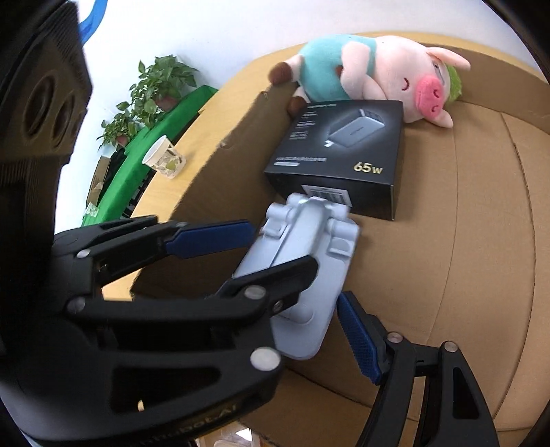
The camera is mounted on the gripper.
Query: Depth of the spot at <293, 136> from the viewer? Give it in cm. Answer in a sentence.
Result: It's about 16.7cm away.
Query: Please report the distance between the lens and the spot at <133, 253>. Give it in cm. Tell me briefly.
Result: Maybe 9.4cm.
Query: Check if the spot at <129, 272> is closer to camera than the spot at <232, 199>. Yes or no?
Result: Yes
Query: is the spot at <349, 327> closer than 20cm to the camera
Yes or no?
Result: Yes
